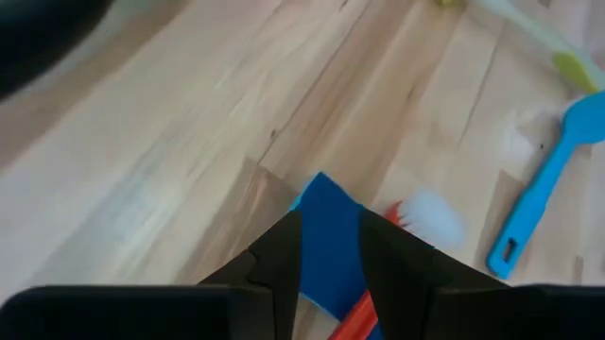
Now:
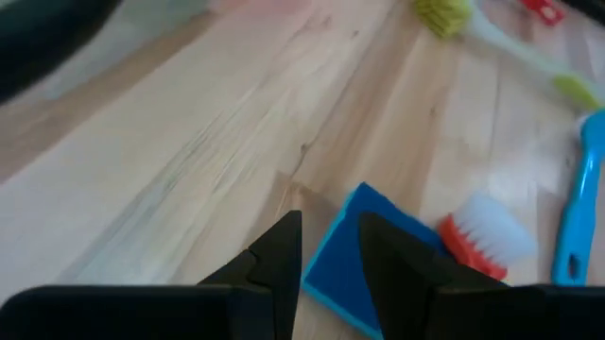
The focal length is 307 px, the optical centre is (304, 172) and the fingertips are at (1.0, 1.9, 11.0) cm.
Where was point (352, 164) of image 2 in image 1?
[317, 150]
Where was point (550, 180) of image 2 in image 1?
[517, 165]
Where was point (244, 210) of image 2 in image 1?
[213, 193]
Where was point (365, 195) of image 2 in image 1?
[321, 184]
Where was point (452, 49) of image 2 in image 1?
[451, 17]
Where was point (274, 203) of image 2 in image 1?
[241, 188]
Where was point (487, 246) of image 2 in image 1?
[422, 235]
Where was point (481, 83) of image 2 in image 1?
[473, 58]
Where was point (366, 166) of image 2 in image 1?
[331, 152]
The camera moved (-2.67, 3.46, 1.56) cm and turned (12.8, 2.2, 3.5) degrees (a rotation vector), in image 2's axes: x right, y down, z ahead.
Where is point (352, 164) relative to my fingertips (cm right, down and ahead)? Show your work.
In image 1: (317, 150)
Lens distortion: small
With the camera's turn undone = (317, 150) rotated by (-12.8, -2.2, -3.5) degrees = (306, 219)
Shift in y = 219 − 164 = 55 px
Pixels from centre = 219 − 172 = 47 px
Depth = (focal length × move down − pixels from centre × move ahead) ÷ shift = (307 × 3.46 − 47 × 1.56) ÷ 55 = (1062.22 − 73.32) ÷ 55 = 988.9 ÷ 55 = 18.0 cm
Right of the camera = (x − centre x) × depth ÷ focal length = (352 − 304) × 18.0 ÷ 307 = 2.8 cm
Down from the camera = (y − centre y) × depth ÷ focal length = (164 − 172) × 18.0 ÷ 307 = -0.5 cm
From the fingertips = (right, down, depth) − fingertips = (2.8, -0.5, 18.0) − (1.0, 1.9, 11.0) = (1.8, -2.4, 7.0) cm
Between the fingers? no
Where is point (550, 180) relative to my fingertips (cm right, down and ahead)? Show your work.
In image 1: (517, 165)
Lens distortion: small
With the camera's turn undone = (517, 165) rotated by (-12.8, -2.2, -3.5) degrees = (504, 221)
Shift in x = 504 − 550 = -46 px
Pixels from centre = 504 − 304 = 200 px
Depth = (focal length × move right − pixels from centre × move ahead) ÷ shift = (307 × (-2.67) − 200 × 1.56) ÷ (-46) = (-819.69 − 312) ÷ (-46) = -1131.69 ÷ (-46) = 24.6 cm
Right of the camera ≈ 20.0 cm
Down from the camera ≈ 0.6 cm
From the fingertips = (right, down, depth) − fingertips = (20.0, 0.6, 24.6) − (1.0, 1.9, 11.0) = (19.0, -1.3, 13.6) cm
Between the fingers? no
